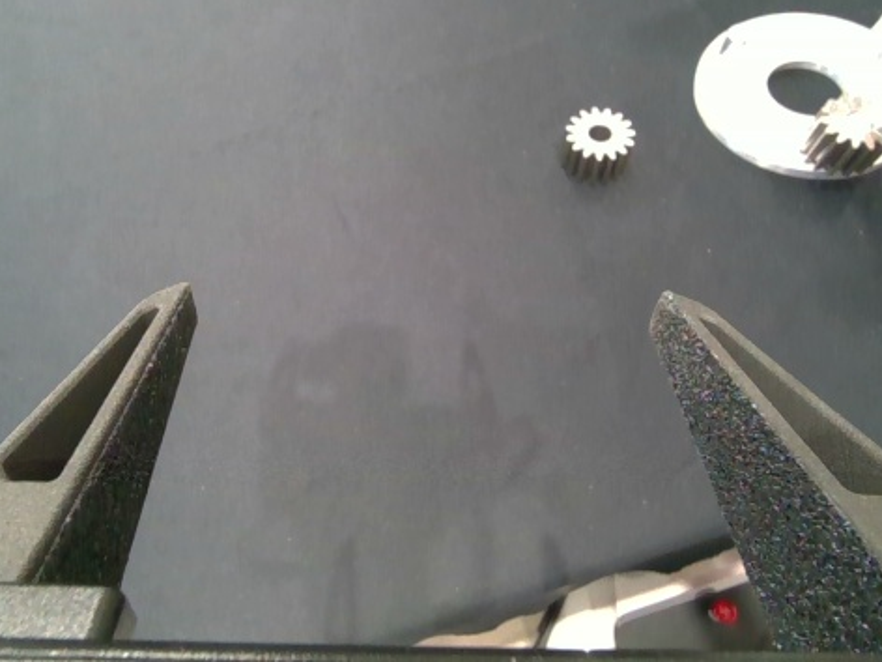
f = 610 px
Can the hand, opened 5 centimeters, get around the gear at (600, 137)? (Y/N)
Y
